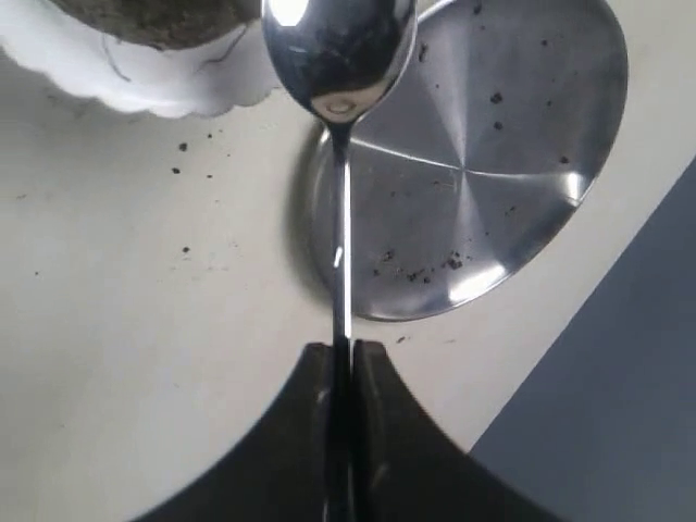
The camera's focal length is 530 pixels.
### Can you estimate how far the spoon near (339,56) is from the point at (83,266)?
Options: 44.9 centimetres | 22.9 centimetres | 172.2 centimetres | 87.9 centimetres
22.9 centimetres

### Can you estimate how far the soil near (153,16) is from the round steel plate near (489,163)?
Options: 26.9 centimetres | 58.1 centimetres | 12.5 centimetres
26.9 centimetres

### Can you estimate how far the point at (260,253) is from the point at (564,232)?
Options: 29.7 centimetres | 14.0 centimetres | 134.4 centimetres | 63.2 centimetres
29.7 centimetres

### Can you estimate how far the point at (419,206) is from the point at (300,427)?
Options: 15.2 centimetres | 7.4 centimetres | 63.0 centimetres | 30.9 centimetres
30.9 centimetres

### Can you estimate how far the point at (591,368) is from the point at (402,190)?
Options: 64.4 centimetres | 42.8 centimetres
42.8 centimetres

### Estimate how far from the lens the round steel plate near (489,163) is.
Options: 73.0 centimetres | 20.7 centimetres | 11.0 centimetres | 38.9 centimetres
38.9 centimetres

